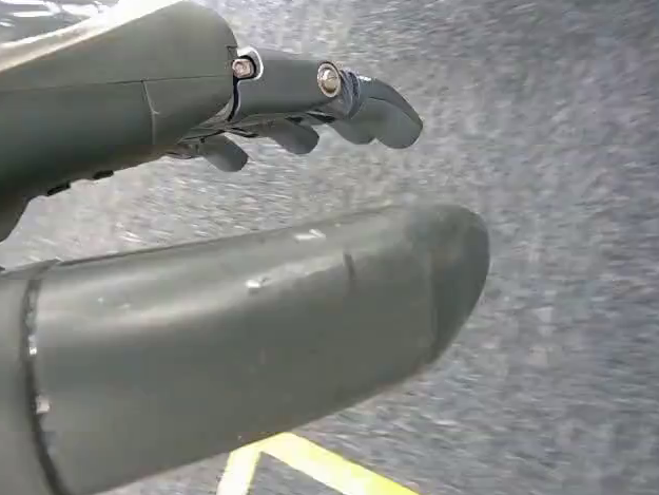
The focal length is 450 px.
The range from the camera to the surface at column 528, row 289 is sixty-three centimetres.
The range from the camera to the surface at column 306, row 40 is ninety-six centimetres.
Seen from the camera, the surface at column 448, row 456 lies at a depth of sixty-one centimetres.
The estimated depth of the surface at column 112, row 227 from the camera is one hundred fourteen centimetres.
